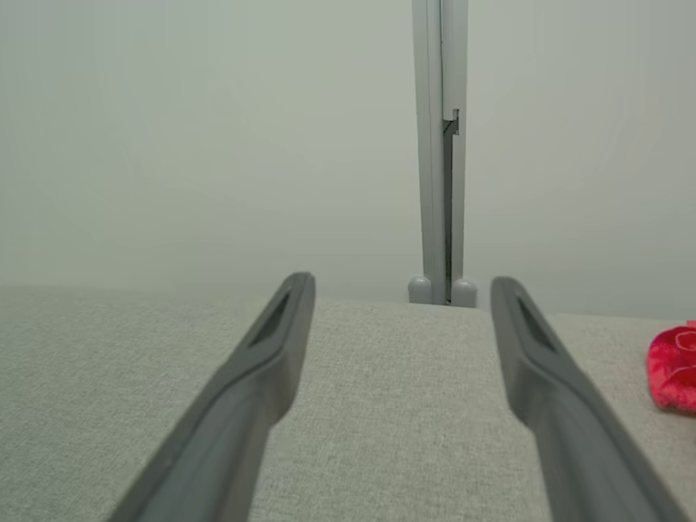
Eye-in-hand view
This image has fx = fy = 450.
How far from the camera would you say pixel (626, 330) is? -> 347 mm
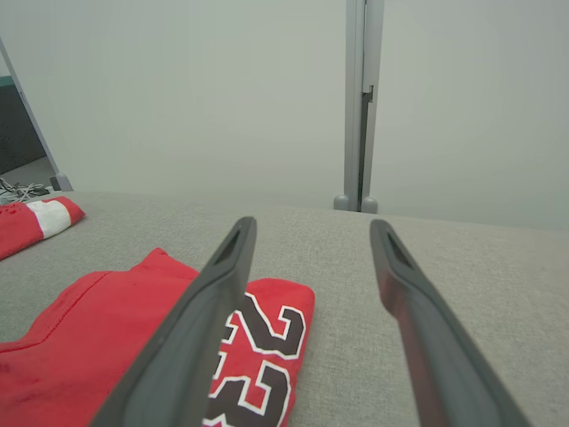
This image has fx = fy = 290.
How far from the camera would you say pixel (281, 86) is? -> 632 mm
